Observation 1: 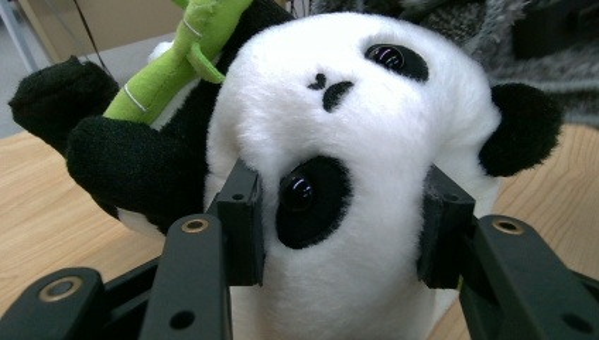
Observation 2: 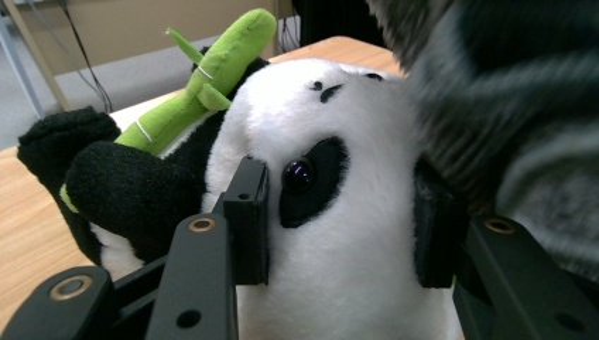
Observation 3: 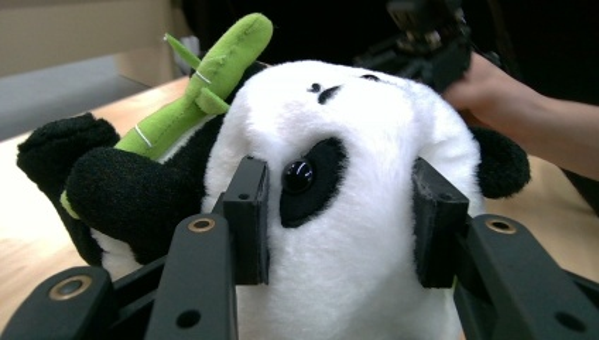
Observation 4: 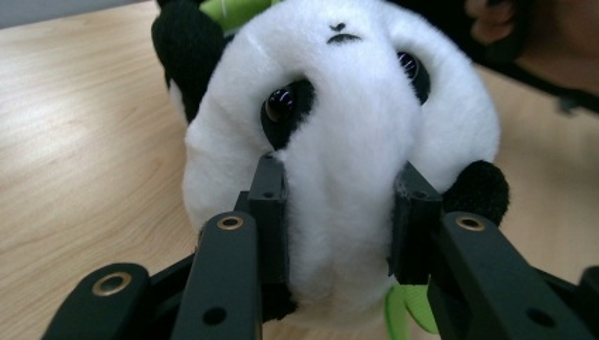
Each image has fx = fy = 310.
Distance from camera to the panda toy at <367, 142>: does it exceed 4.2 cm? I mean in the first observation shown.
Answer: yes
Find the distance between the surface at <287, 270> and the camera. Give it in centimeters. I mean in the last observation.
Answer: roughly 8.7 cm
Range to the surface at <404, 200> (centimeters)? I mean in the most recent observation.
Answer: roughly 7.9 cm
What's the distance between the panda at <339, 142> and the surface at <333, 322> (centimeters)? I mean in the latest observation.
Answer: roughly 6.5 cm
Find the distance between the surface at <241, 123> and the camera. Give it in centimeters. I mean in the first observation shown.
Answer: roughly 9.3 cm
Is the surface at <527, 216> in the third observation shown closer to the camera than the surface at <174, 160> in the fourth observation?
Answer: no
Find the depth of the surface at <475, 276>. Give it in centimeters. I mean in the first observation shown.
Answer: roughly 6.9 cm
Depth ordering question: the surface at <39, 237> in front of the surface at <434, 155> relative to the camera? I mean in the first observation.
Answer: no
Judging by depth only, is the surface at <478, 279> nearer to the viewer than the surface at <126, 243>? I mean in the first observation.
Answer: yes
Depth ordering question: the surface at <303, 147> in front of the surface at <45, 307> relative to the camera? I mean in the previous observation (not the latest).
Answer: no
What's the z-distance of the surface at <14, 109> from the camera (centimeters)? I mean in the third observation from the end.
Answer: roughly 162.4 cm
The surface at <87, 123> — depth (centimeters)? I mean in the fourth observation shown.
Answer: roughly 23.4 cm
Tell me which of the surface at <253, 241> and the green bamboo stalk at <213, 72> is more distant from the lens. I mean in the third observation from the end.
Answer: the green bamboo stalk at <213, 72>
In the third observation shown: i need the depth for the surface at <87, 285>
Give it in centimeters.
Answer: roughly 5.5 cm
